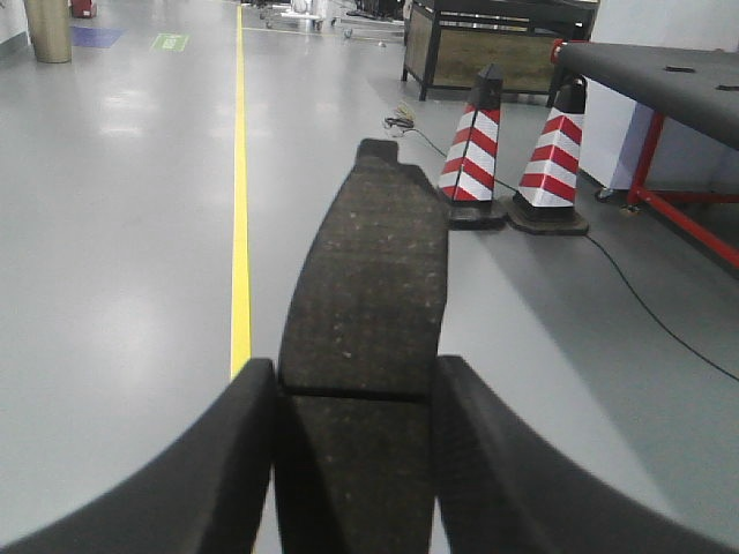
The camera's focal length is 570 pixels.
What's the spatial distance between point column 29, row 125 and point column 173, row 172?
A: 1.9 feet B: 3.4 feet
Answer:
B
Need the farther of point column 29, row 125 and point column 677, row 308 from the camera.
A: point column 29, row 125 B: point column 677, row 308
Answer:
A
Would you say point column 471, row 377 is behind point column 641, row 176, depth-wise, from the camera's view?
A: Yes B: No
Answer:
B
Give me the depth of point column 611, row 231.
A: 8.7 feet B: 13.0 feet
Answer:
A
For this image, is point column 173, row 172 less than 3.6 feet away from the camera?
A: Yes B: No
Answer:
B
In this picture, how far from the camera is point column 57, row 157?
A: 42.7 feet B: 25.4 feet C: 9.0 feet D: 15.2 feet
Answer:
C
